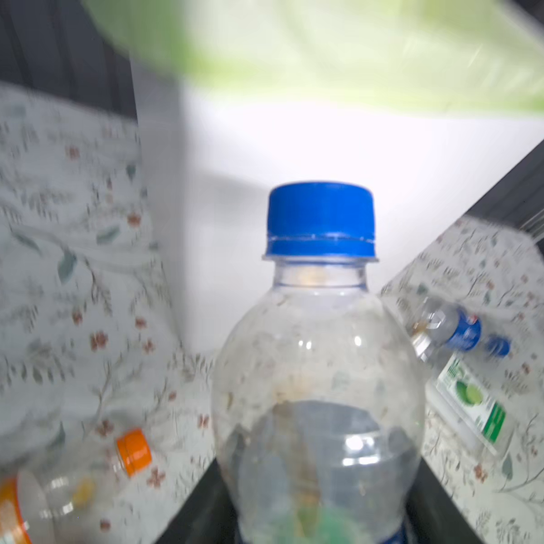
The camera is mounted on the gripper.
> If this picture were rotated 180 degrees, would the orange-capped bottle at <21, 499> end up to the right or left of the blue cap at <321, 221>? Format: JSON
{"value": "right"}
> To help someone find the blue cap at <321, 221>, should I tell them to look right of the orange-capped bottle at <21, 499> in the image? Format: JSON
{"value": "yes"}
